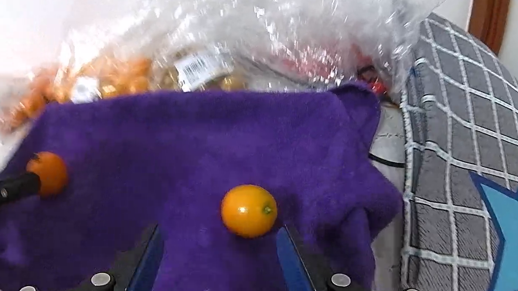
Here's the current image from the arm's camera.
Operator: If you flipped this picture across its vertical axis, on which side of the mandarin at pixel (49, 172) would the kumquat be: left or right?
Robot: left
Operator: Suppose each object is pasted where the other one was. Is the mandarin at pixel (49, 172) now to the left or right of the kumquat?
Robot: right
